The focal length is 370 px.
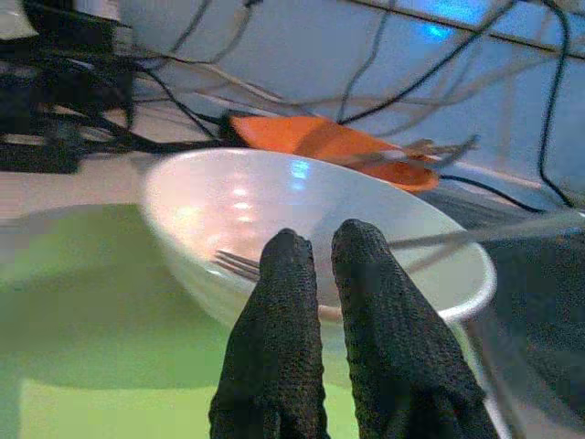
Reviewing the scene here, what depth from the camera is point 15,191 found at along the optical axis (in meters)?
0.27

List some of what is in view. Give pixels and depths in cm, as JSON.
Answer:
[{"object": "fork", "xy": [239, 266], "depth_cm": 20.1}]

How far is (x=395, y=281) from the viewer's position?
0.07 m

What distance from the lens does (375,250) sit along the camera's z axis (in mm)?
81

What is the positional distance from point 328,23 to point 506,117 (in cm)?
25.7

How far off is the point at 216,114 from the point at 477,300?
17.74 inches

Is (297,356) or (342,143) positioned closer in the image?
(297,356)

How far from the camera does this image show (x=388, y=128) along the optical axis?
494 mm

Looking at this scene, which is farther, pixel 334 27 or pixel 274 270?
pixel 334 27

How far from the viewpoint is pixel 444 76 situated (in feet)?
1.49

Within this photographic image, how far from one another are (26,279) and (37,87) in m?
0.19

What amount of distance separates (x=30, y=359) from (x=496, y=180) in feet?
1.76

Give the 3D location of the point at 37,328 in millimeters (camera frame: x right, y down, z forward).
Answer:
(-110, 46, 156)

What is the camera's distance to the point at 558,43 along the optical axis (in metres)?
0.42

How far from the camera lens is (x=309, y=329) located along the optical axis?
65 millimetres

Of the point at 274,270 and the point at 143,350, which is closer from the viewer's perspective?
the point at 274,270

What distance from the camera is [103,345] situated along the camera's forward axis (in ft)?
0.52

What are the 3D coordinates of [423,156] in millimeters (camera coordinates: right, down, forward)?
(131, -66, 372)
